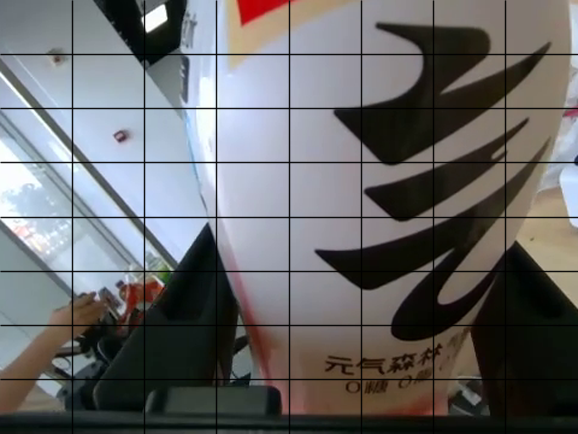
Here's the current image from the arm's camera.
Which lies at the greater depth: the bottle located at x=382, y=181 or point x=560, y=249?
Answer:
point x=560, y=249
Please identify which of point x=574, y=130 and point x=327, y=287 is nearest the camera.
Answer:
point x=327, y=287
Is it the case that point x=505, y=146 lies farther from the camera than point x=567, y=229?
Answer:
nope
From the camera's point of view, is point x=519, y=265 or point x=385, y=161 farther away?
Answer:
point x=519, y=265
